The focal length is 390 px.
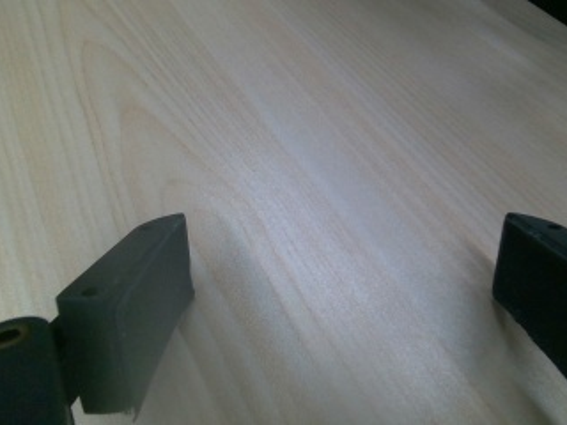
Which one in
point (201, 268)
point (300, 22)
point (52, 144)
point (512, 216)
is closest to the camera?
point (512, 216)

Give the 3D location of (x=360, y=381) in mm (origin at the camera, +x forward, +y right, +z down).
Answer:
(91, 18, 40)

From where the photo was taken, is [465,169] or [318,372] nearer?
[318,372]

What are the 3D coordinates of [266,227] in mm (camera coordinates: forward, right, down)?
(112, -5, 4)

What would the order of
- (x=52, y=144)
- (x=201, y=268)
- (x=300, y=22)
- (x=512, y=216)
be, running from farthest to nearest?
(x=300, y=22)
(x=52, y=144)
(x=201, y=268)
(x=512, y=216)

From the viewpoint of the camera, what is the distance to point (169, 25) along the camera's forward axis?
6.30 inches

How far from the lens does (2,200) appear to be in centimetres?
12.4

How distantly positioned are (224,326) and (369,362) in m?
0.037

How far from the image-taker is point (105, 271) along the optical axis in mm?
67

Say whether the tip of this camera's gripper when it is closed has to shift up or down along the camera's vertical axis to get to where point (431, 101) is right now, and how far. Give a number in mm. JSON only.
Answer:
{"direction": "up", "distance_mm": 45}

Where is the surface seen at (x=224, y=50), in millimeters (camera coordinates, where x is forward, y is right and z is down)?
(150, -23, -63)

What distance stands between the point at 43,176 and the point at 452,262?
12.8 centimetres

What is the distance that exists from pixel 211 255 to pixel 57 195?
5.4cm

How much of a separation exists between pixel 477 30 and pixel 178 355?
157 millimetres

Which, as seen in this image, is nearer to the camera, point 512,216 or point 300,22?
point 512,216

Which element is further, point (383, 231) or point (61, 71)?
point (61, 71)

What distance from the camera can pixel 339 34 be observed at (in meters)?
0.151

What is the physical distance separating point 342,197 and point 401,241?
2.2 centimetres

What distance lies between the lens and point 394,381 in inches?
3.54

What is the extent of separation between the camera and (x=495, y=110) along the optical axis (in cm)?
12.7

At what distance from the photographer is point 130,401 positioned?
64 mm

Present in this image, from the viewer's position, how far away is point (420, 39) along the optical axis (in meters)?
0.146

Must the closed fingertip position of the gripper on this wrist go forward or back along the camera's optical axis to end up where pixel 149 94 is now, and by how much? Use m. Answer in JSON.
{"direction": "forward", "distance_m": 0.030}

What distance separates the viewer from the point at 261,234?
0.111 meters

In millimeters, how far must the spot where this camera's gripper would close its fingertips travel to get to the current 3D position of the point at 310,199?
13

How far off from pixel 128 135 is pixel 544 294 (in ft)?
0.416

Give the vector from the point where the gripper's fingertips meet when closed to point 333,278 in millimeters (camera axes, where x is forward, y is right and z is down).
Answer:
(-8, -2, 11)
